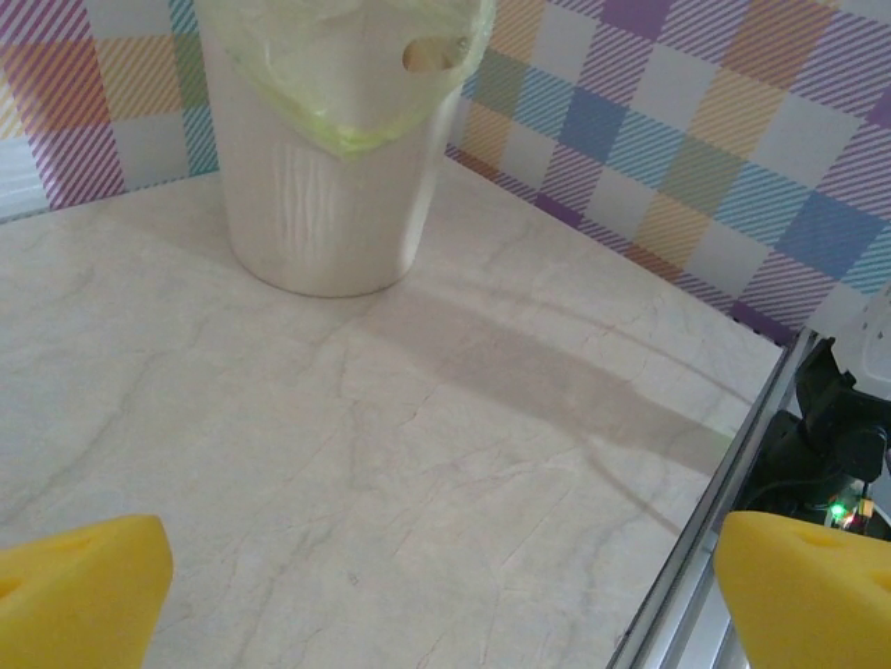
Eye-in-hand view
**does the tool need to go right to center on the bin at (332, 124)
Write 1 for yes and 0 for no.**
0

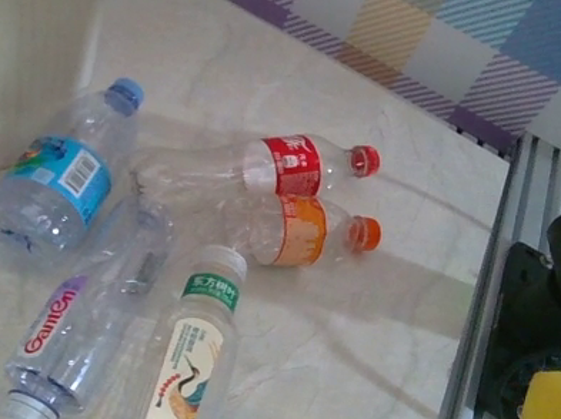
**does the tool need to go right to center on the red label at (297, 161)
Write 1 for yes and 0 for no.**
1

